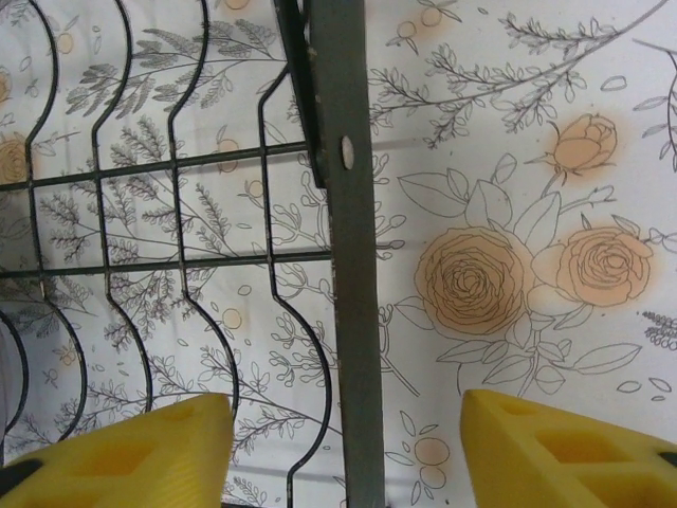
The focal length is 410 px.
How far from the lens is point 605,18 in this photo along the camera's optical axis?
127mm

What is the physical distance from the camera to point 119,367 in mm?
192

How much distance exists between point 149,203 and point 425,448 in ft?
0.498

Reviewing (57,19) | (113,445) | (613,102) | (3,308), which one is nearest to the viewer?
(113,445)

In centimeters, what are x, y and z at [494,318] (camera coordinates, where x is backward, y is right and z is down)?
(-14.3, 5.3, 2.2)

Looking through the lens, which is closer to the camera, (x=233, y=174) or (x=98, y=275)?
(x=233, y=174)

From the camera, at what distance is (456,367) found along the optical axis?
0.148 metres

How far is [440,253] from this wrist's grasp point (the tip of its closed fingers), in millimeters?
73

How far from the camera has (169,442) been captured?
0.068 meters

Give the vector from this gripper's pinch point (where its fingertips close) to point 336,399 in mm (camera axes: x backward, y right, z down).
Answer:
(-70, -3, 22)

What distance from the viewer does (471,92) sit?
5.51 inches

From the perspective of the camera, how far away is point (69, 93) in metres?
0.189

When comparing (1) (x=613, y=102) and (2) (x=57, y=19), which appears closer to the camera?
(1) (x=613, y=102)

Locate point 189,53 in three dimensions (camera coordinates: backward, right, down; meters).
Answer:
(-0.170, -0.063, -0.083)

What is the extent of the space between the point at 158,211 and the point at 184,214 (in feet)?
0.045

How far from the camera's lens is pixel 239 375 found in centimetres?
17.4

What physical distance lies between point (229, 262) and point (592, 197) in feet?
0.444

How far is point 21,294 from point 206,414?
18.7 centimetres

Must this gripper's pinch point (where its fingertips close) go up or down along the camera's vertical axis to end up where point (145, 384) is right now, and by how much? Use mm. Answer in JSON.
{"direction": "down", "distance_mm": 25}

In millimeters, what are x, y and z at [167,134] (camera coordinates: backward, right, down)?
(-175, -74, -51)

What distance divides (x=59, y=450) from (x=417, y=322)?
112mm

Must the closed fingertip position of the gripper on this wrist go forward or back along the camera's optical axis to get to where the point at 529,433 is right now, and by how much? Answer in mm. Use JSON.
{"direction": "back", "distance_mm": 23}

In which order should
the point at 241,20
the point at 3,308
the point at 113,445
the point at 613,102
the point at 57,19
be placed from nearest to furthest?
the point at 113,445
the point at 613,102
the point at 241,20
the point at 57,19
the point at 3,308

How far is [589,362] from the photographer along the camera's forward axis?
5.34 inches

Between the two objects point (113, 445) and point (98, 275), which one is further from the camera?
point (98, 275)

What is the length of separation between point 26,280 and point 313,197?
158 millimetres

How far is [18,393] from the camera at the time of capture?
0.212 metres
